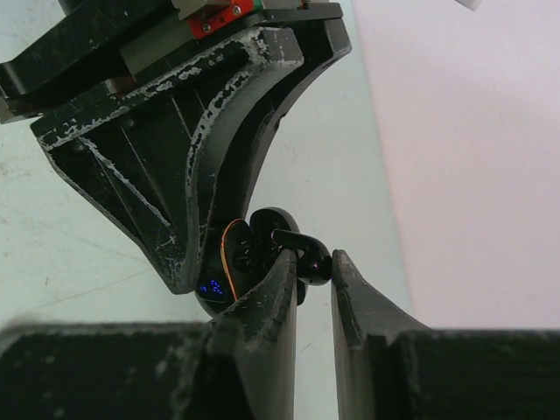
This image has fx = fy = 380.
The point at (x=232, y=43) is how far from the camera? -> about 9.0 centimeters
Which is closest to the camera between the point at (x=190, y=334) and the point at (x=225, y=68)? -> the point at (x=190, y=334)
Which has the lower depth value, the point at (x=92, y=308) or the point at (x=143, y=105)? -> the point at (x=143, y=105)
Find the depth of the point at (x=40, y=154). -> about 33.4 centimeters
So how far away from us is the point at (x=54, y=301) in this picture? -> about 33.2 centimeters
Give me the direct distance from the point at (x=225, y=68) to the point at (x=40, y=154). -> about 30.2 centimeters
